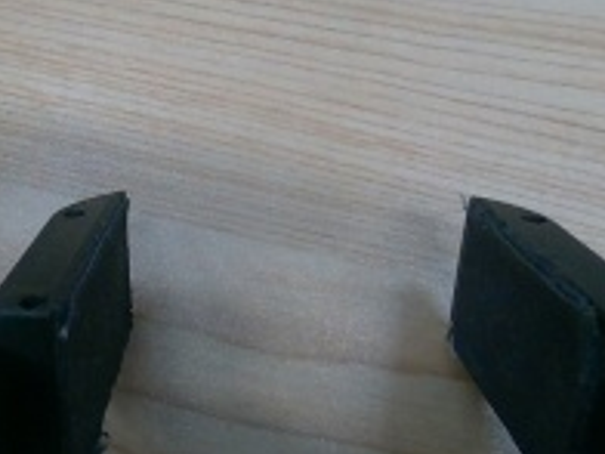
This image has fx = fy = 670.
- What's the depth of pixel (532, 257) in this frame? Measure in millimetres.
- 82 millimetres
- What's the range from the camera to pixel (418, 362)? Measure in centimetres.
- 11.0 centimetres
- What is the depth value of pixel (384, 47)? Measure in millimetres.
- 141 millimetres
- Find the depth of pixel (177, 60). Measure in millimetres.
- 134 millimetres
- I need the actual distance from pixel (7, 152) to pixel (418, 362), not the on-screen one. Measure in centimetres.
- 8.2 centimetres
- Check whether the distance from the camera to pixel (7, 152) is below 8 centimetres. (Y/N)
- N
